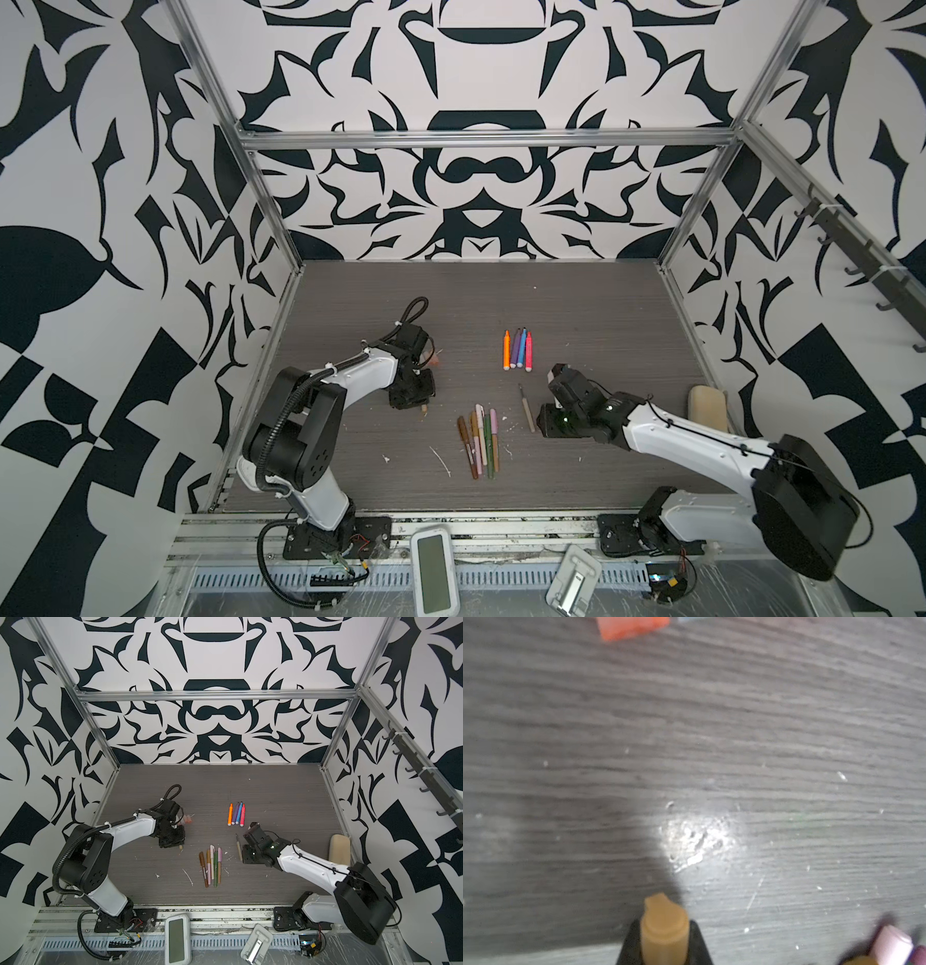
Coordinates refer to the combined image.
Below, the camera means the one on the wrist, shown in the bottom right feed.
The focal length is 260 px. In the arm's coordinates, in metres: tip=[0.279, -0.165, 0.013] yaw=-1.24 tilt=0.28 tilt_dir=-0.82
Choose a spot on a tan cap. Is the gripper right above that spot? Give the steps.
Tan cap: at (662, 954)
Where the gripper would land: (658, 940)
Gap right in the image ≈ -0.004 m
Gap up in the image ≈ 0.018 m (measured parallel to the ground, though from here the point appears below the landing spot)
Image right, in the arm's axes = (cos(yaw), sin(yaw)) = (cos(-1.24), sin(-1.24)) = (0.325, -0.946)
Image up, in the arm's axes = (-sin(yaw), cos(yaw)) = (0.946, 0.325)
Move = gap right × image right + gap up × image up = -0.004 × (0.325, -0.946) + 0.018 × (0.946, 0.325) = (0.016, 0.010) m
Goal = tip + move = (0.279, -0.165) + (0.016, 0.010) = (0.295, -0.155) m
Distance to move = √(0.016² + 0.010²) = 0.019 m
Lined up (within 0.02 m)? 0.019 < 0.02, so yes
